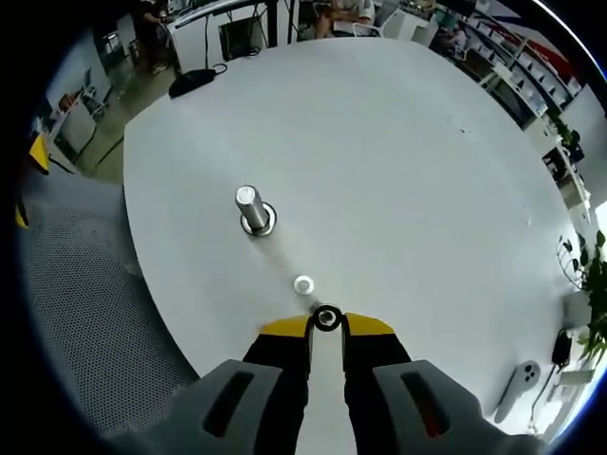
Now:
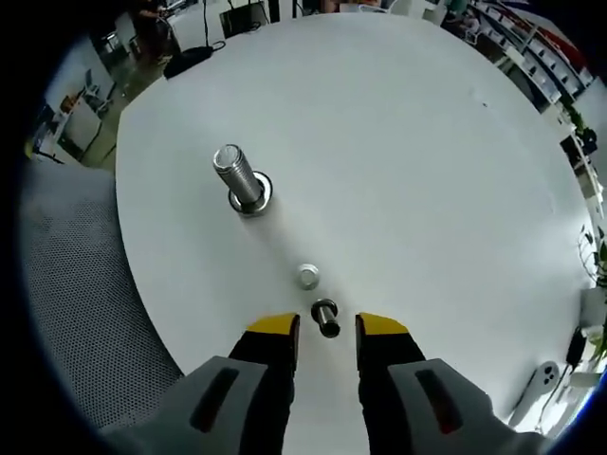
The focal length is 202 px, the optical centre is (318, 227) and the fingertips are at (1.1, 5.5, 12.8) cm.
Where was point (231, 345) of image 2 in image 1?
[246, 348]
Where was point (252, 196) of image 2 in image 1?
[260, 223]
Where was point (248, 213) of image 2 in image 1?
[256, 236]
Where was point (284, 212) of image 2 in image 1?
[285, 234]
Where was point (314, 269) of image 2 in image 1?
[309, 280]
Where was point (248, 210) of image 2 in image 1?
[257, 234]
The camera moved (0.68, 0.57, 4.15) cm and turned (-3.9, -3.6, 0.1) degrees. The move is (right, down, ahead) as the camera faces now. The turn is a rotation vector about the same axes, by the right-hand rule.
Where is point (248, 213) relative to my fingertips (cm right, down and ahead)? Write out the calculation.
In image 1: (256, 236)
Lens distortion: small
With the camera's turn undone = (256, 236) rotated by (3.9, 3.6, -0.1) degrees = (270, 222)
Parallax in x = 270 - 248 = 22 px
Pixels from centre = 270 - 318 = -48 px
Depth = (focal length * move right - pixels from centre * move ahead) / parallax = (202 * 0.68 - (-48) * 4.15) / 22 = (137.36 - (-199.2)) / 22 = 336.56 / 22 = 15.3 cm
Right of the camera ≈ -5.5 cm
Down from the camera ≈ -1.1 cm
Offset = (right, down, depth) - fingertips = (-5.5, -1.1, 15.3) - (1.1, 5.5, 12.8) = (-6.6, -6.6, 2.5) cm
Between the fingers? no
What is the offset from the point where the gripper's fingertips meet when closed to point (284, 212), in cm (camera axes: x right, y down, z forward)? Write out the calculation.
In image 1: (285, 234)
Lens distortion: small
With the camera's turn undone = (285, 234) rotated by (3.9, 3.6, -0.1) degrees = (298, 220)
Parallax in x = 298 - 284 = 14 px
Pixels from centre = 298 - 318 = -20 px
Depth = (focal length * move right - pixels from centre * move ahead) / parallax = (202 * 0.68 - (-20) * 4.15) / 14 = (137.36 - (-83)) / 14 = 220.36 / 14 = 15.7 cm
Right of the camera = (x - centre x) * depth / focal length = (284 - 318) * 15.7 / 202 = -2.6 cm
Down from the camera = (y - centre y) * depth / focal length = (212 - 227) * 15.7 / 202 = -1.2 cm
Offset = (right, down, depth) - fingertips = (-2.6, -1.2, 15.7) - (1.1, 5.5, 12.8) = (-3.7, -6.7, 2.9) cm
Between the fingers? no
